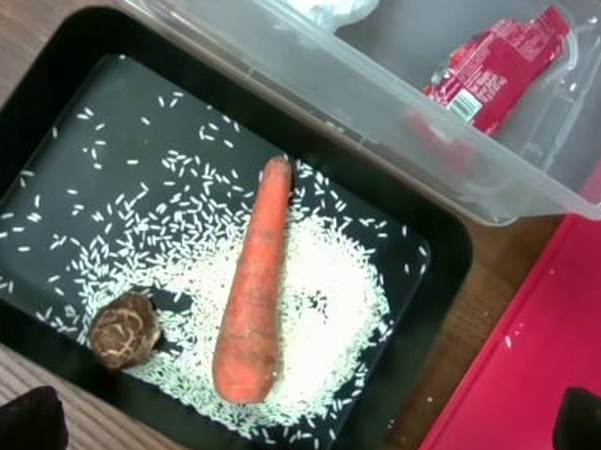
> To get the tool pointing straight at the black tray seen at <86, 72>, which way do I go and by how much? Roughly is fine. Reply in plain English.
14 centimeters to the left and 3 centimeters up to line up with the black tray seen at <86, 72>.
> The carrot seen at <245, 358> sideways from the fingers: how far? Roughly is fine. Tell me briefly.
Something like 4 centimeters to the left.
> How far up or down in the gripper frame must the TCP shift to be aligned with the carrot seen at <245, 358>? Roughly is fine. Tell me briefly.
It's 11 centimeters down.
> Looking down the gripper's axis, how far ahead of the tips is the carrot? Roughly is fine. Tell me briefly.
Still 15 centimeters.
